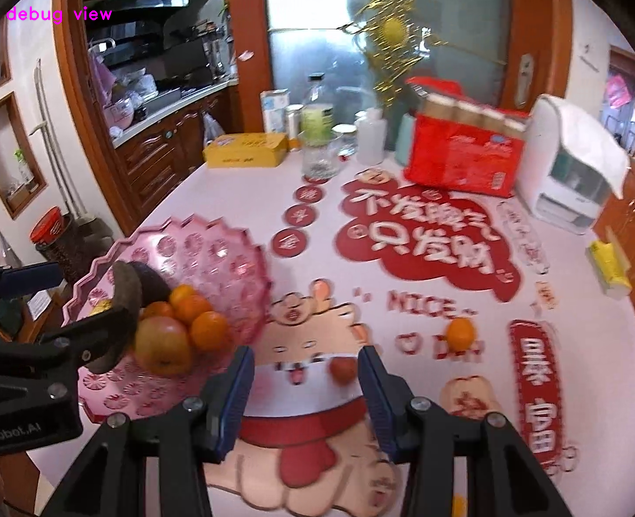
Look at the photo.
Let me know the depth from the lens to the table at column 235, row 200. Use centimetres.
47.9 centimetres
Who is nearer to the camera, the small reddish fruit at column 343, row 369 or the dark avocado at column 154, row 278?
The small reddish fruit
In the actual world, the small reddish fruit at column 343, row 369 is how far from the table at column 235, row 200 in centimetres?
36.9 centimetres
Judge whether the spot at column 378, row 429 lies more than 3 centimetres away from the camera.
Yes
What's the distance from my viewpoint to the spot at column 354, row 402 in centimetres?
23.4 centimetres
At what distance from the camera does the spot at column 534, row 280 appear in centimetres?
34.5 centimetres
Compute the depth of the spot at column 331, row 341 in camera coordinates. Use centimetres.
28.3 centimetres
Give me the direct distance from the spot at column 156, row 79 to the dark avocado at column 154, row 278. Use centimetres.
219.2 centimetres
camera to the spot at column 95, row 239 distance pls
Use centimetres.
105.7 centimetres
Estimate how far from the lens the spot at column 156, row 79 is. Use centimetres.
150.2 centimetres
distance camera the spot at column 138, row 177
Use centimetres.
112.3 centimetres
